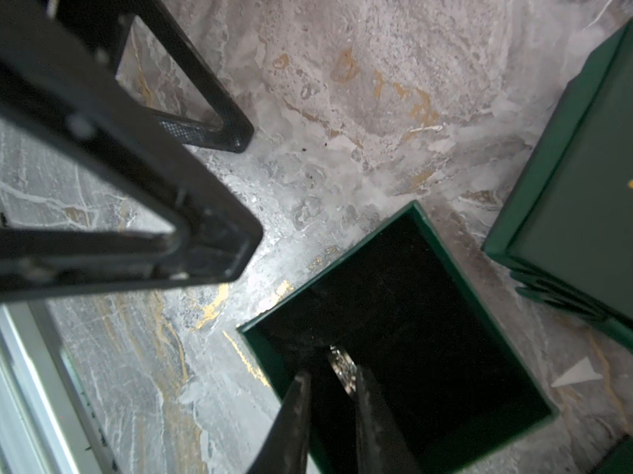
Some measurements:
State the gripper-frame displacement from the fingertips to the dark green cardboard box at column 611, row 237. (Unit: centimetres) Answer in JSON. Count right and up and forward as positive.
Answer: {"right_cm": 9, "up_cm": 5, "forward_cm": 1}
